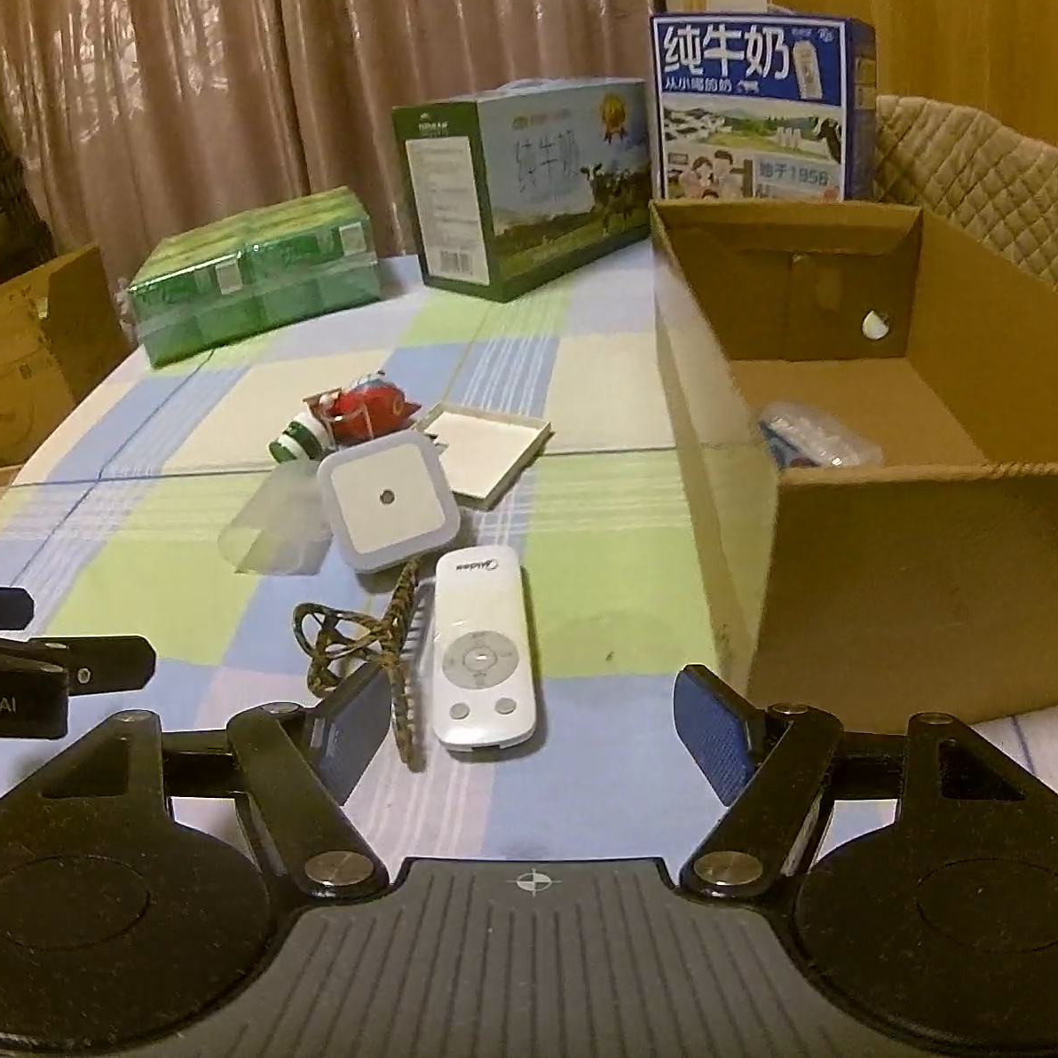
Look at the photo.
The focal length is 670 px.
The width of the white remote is 1.6 inches.
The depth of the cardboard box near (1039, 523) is 6.2 inches.
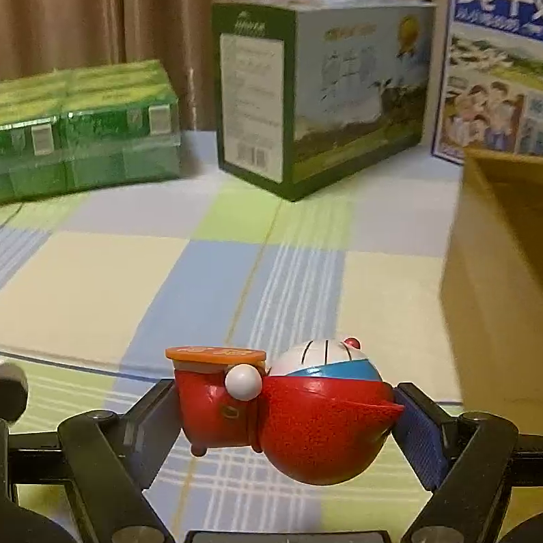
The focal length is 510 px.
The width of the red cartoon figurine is 1.3 inches.
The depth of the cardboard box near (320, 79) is 19.0 inches.
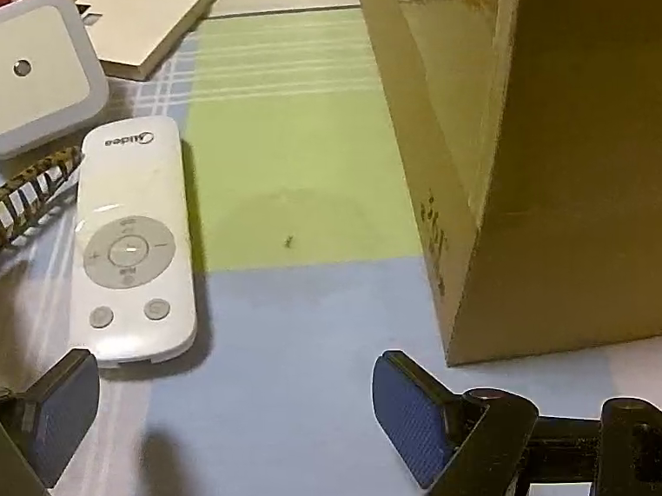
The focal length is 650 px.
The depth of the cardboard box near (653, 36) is 4.0 inches.
